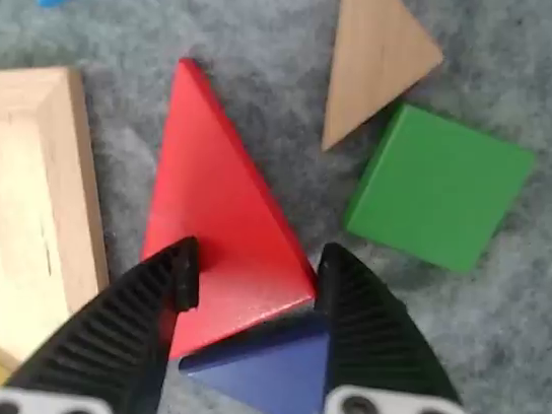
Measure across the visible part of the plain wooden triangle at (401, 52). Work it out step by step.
True size ≈ 2.5 cm
Edge pixels: (334, 44), (441, 58)
Size in pixels = √((441 − 334)² + (58 − 44)²) = 108 px
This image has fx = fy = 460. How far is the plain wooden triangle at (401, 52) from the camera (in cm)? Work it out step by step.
Depth = focal length × true size / size in pixels = 460 × 2.5 / 108 = 10.6 cm
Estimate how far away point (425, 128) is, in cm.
11.2
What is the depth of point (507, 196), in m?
0.12
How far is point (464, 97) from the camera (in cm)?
11.9
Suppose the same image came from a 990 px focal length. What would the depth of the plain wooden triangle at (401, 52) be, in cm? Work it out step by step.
Depth = focal length × true size / size in pixels = 990 × 2.5 / 108 = 22.9 cm
